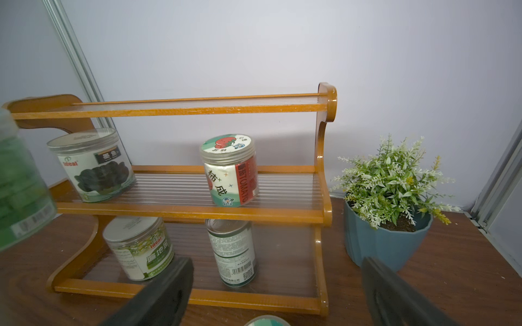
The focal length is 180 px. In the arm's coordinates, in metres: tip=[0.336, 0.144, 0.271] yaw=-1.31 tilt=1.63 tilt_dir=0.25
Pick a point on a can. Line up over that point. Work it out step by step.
Can: at (232, 251)
Spot straight below the gripper: below the image
Offset right in the image: about -0.071 m
Offset up in the image: about 0.144 m
Image right, in the arm's axes = (cos(yaw), sin(yaw)) = (cos(-1.31), sin(-1.31)) = (0.258, -0.966)
Image up, in the arm's axes = (-sin(yaw), cos(yaw)) = (0.966, 0.258)
Move = offset right * image right + offset up * image up = -0.071 * (0.258, -0.966) + 0.144 * (0.966, 0.258) = (0.121, 0.106) m
New position = tip + move = (0.336, 0.144) + (0.121, 0.106) = (0.457, 0.250) m
Length of the move = sqrt(0.121^2 + 0.106^2) = 0.161 m
Lined up before moving (within 0.02 m)? 0.161 >= 0.02, so no
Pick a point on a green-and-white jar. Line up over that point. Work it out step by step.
Green-and-white jar: at (139, 248)
Spot straight below the gripper: below the image
Offset right in the image: about -0.234 m
Offset up in the image: about 0.164 m
Image right, in the arm's axes = (cos(yaw), sin(yaw)) = (cos(-1.31), sin(-1.31)) = (0.258, -0.966)
Image up, in the arm's axes = (-sin(yaw), cos(yaw)) = (0.966, 0.258)
Move = offset right * image right + offset up * image up = -0.234 * (0.258, -0.966) + 0.164 * (0.966, 0.258) = (0.098, 0.268) m
New position = tip + move = (0.336, 0.144) + (0.098, 0.268) = (0.434, 0.412) m
Length of the move = sqrt(0.098^2 + 0.268^2) = 0.285 m
Lined up before moving (within 0.02 m)? 0.285 >= 0.02, so no
